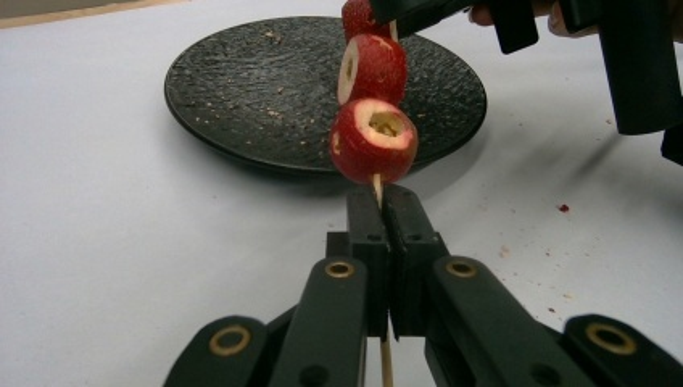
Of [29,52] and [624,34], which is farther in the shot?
[29,52]

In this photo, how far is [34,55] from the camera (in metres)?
0.274

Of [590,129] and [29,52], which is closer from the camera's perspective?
[590,129]

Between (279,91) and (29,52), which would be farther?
(29,52)

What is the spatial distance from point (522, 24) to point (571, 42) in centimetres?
23.1

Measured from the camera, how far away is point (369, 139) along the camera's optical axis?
9.8 centimetres

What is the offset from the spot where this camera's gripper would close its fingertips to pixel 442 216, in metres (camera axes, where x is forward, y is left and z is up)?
(0.069, -0.043, -0.005)

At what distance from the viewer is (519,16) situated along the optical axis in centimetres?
20.1

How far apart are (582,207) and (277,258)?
0.169 meters

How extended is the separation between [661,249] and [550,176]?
0.063 meters

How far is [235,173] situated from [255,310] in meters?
0.083

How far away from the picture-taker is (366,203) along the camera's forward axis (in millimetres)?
93

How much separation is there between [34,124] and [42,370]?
16.3 cm

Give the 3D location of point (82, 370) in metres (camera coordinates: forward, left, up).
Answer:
(0.119, 0.089, -0.061)

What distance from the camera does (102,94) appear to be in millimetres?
241

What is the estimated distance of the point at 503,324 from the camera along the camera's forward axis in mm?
53

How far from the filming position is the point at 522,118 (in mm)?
257

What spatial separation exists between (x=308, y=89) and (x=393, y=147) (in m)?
0.164

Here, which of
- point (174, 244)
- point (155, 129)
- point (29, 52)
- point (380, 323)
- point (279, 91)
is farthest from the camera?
point (29, 52)

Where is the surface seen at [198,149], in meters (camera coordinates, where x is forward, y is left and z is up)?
(0.206, 0.084, 0.026)

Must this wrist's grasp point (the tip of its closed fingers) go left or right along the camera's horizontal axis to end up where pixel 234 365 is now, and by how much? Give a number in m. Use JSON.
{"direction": "left", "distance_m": 0.025}

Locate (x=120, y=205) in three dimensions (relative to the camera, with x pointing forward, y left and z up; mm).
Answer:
(171, 109, -6)

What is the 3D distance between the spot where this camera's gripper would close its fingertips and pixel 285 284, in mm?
57

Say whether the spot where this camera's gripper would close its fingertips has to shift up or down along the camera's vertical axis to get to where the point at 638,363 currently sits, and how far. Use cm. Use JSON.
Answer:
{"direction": "down", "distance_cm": 1.7}

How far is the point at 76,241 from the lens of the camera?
155 millimetres

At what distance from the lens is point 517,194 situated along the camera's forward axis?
19.8 centimetres

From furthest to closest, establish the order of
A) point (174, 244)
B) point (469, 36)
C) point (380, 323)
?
point (469, 36) > point (174, 244) > point (380, 323)
